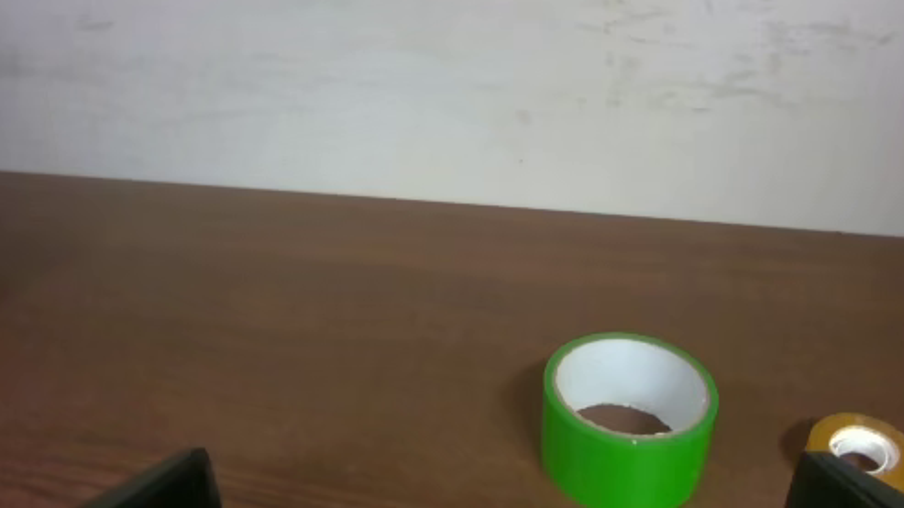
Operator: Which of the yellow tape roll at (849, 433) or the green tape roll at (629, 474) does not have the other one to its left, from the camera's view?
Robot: The green tape roll.
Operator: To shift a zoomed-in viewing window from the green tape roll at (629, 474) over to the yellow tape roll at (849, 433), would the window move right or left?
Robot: Right.
